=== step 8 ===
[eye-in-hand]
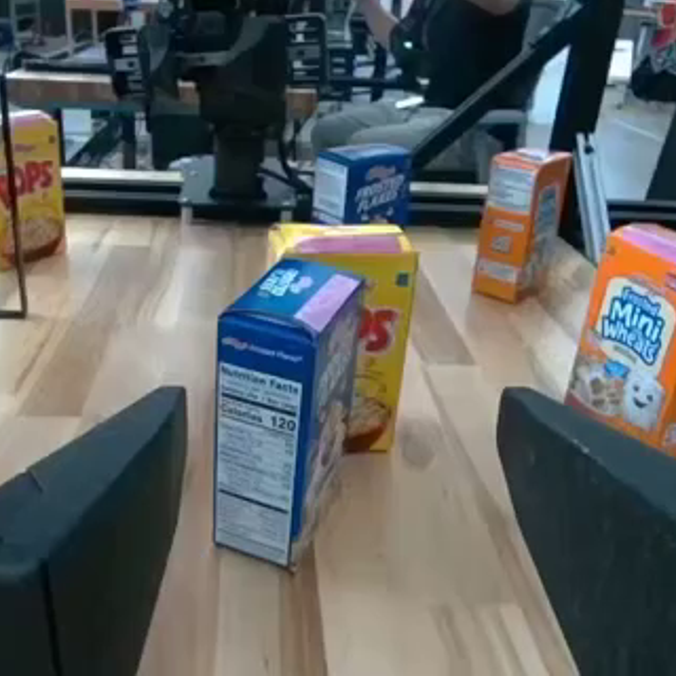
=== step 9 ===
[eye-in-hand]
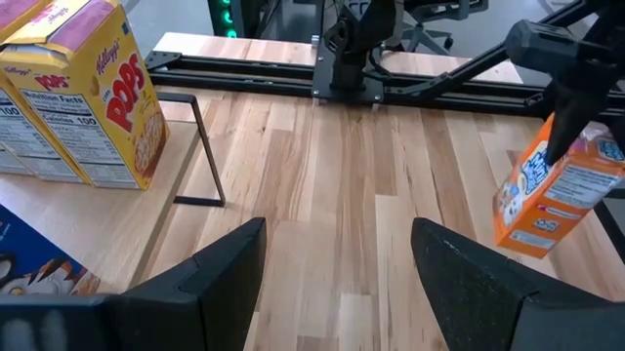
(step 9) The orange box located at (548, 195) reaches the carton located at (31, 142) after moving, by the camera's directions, 394 mm to the left, 39 mm up and 43 mm back.
